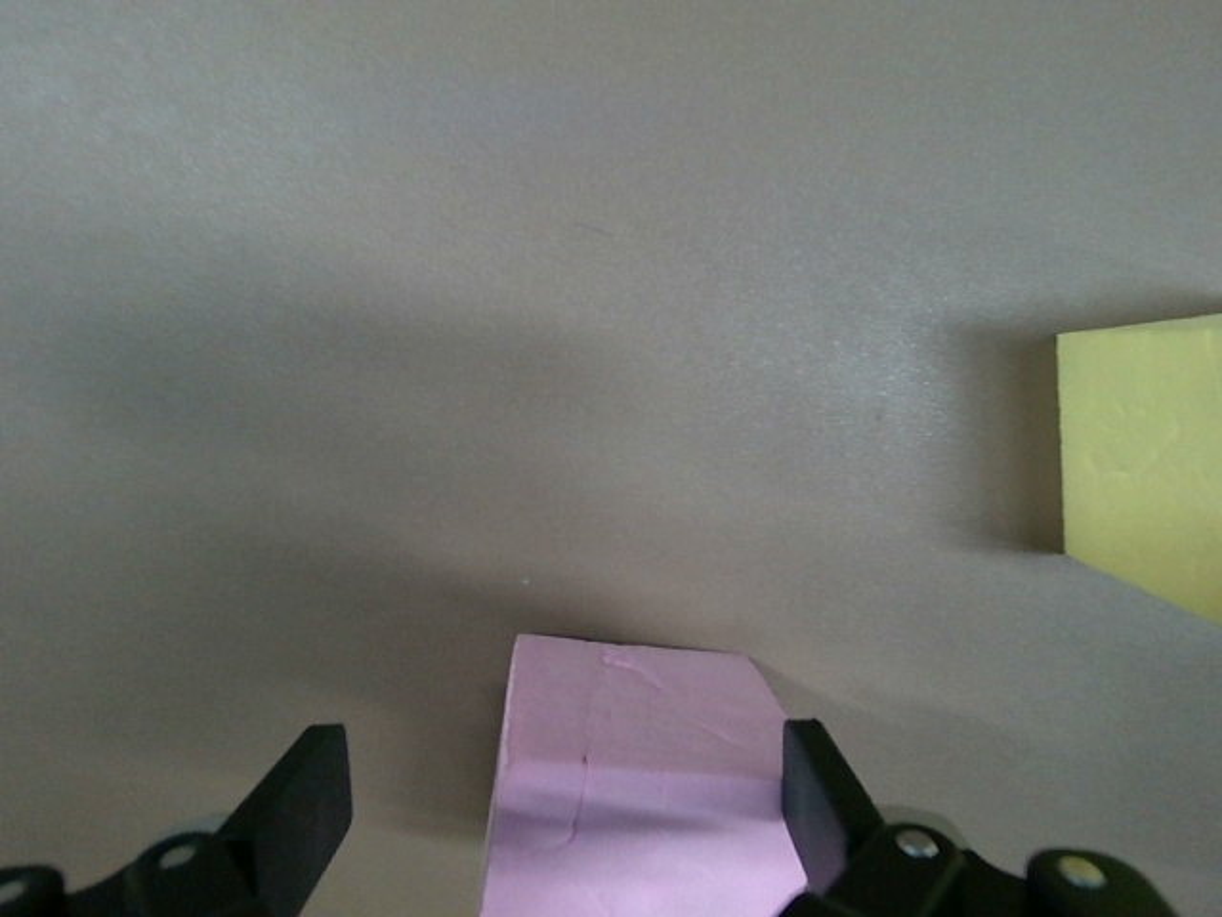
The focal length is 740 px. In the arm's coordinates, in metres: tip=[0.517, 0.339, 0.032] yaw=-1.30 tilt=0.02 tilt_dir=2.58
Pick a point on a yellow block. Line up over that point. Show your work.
Yellow block: at (1138, 383)
Spot straight below the gripper: (566, 730)
Error right in the picture ≈ 0.127 m
Error up in the picture ≈ 0.075 m
Picture right, in the arm's axes = (cos(yaw), sin(yaw)) = (cos(-1.30), sin(-1.30)) = (0.267, -0.964)
Picture up, in the arm's axes = (-sin(yaw), cos(yaw)) = (0.964, 0.267)
Move = error right · picture right + error up · picture up = 0.127 · (0.267, -0.964) + 0.075 · (0.964, 0.267) = (0.106, -0.102) m
Goal = tip + move = (0.517, 0.339) + (0.106, -0.102) = (0.623, 0.237) m
Length of the move = √(0.106² + (-0.102)²) = 0.147 m
Lined up before moving (within 0.02 m)? 0.147 ≥ 0.02, so no
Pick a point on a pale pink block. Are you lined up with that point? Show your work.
Pale pink block: at (638, 765)
Spot straight below the gripper: (566, 730)
Error right in the picture ≈ 0.016 m
Error up in the picture ≈ 0.004 m
Picture right, in the arm's axes = (cos(yaw), sin(yaw)) = (cos(-1.30), sin(-1.30)) = (0.267, -0.964)
Picture up, in the arm's axes = (-sin(yaw), cos(yaw)) = (0.964, 0.267)
Move = error right · picture right + error up · picture up = 0.016 · (0.267, -0.964) + 0.004 · (0.964, 0.267) = (0.008, -0.014) m
Goal = tip + move = (0.517, 0.339) + (0.008, -0.014) = (0.525, 0.325) m
Length of the move = √(0.008² + (-0.014)²) = 0.016 m
Lined up (within 0.02 m)? 0.016 < 0.02, so yes
